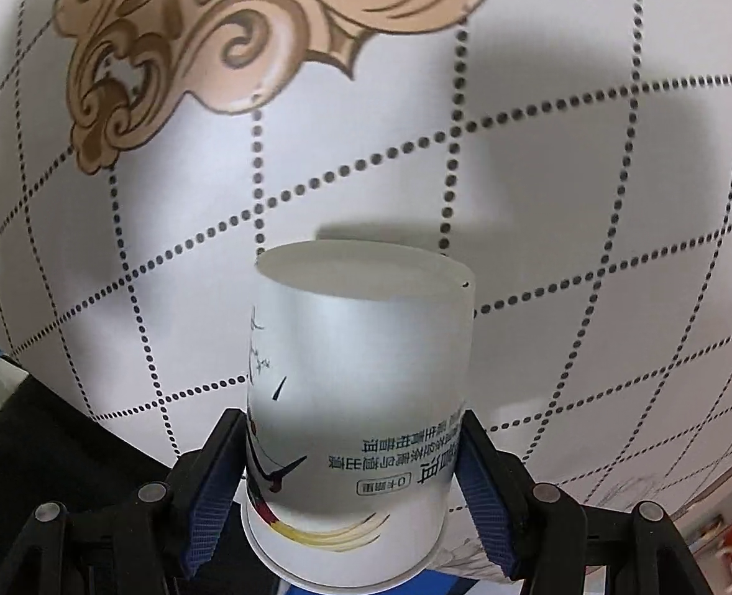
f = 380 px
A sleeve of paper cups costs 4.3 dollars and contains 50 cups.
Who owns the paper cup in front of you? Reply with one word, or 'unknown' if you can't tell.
Unknown
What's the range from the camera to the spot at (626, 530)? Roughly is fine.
6 cm
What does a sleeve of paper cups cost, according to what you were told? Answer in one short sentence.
A sleeve of paper cups costs 4.3 dollars.
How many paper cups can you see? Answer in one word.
One
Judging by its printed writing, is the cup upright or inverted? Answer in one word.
Inverted
